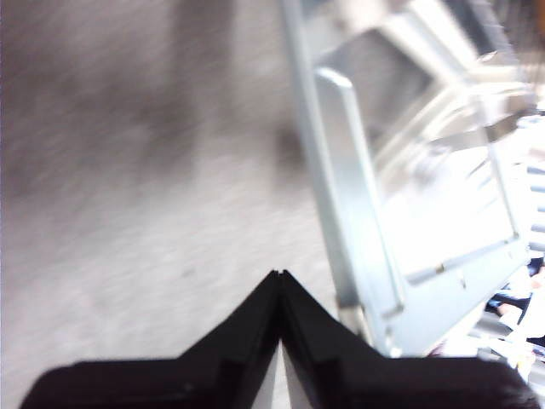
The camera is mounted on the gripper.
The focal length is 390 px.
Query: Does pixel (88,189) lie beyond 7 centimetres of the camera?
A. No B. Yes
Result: B.
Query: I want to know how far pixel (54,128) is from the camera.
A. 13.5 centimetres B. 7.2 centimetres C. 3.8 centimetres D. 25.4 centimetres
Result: A.
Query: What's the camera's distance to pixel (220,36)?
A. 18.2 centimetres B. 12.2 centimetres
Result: A.
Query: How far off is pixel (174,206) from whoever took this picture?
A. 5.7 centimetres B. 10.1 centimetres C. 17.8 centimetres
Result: C.
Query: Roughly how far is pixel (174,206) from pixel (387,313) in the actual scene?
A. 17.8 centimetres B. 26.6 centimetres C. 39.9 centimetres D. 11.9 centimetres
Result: D.
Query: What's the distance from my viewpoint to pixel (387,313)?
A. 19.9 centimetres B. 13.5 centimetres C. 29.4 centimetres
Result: A.
